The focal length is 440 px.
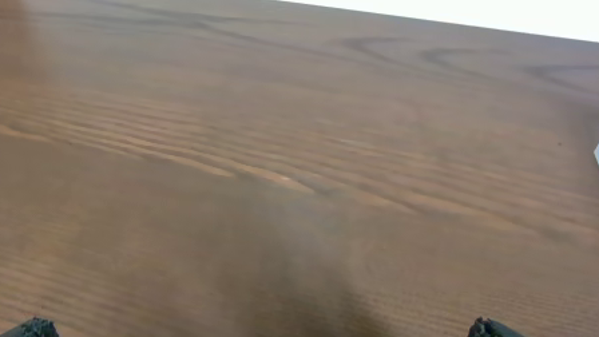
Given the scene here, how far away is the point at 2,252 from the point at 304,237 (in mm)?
196

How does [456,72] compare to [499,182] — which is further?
[456,72]

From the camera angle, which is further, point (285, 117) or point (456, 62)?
point (456, 62)

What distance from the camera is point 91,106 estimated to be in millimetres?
379

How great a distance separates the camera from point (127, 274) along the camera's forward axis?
25.4 centimetres

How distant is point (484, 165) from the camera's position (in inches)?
14.39

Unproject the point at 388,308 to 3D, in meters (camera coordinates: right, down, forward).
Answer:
(0.052, 0.083, 0.258)

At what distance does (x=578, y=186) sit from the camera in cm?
35.6

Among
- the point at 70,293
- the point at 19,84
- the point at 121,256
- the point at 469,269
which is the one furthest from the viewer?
the point at 19,84

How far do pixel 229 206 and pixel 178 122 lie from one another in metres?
0.111

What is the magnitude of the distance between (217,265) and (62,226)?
0.110m

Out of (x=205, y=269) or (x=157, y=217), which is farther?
(x=157, y=217)

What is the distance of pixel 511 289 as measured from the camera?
0.277m

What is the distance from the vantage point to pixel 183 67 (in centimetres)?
44.2

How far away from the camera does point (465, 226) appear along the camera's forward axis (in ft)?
1.025

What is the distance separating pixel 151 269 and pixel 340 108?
0.749 ft

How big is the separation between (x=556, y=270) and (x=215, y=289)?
0.219 meters

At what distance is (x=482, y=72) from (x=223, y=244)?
0.347 metres

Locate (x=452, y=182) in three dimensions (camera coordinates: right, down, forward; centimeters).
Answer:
(11.6, 1.1, 34.6)

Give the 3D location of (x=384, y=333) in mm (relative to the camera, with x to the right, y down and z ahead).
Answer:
(47, 93, 245)

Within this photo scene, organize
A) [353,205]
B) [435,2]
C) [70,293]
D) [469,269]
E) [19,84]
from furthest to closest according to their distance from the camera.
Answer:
[435,2], [19,84], [353,205], [469,269], [70,293]

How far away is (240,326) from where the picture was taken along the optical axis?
238 millimetres

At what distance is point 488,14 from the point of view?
1.852 ft
